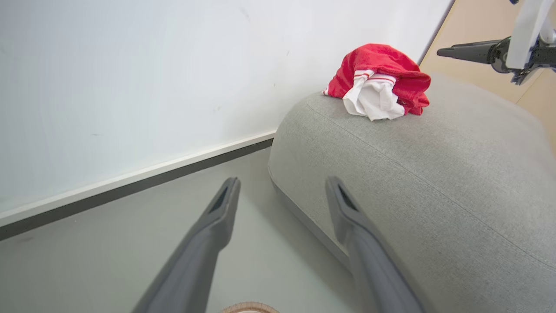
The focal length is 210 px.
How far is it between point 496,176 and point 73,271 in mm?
809

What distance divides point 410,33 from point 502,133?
936 mm

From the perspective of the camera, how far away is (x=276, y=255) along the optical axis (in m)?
0.54

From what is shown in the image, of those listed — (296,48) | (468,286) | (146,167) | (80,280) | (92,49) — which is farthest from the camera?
(296,48)

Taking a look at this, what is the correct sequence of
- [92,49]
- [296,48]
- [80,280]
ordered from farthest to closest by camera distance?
[296,48] > [80,280] > [92,49]

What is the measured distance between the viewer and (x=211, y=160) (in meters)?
0.70

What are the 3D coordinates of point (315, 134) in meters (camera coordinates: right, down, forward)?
(0.075, -0.062, 0.433)

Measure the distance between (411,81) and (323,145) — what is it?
0.20 metres

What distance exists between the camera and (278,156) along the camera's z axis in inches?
20.83

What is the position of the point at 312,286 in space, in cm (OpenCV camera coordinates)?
(7.9, 28.6, 49.4)

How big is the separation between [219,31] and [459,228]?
0.59m

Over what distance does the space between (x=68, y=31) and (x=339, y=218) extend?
1.622ft

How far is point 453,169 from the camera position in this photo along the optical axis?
0.33 meters

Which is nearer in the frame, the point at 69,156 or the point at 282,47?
the point at 69,156

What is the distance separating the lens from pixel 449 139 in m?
0.38

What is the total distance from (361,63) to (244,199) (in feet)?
1.54

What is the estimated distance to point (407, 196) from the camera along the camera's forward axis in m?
0.34

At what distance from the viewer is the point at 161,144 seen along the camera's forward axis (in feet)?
1.82

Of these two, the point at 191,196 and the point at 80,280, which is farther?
the point at 191,196

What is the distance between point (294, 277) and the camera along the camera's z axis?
1.648ft

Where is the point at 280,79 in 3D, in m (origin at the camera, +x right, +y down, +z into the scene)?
(0.006, -0.283, 0.696)

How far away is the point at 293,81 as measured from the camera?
2.449 feet

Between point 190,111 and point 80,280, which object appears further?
point 190,111
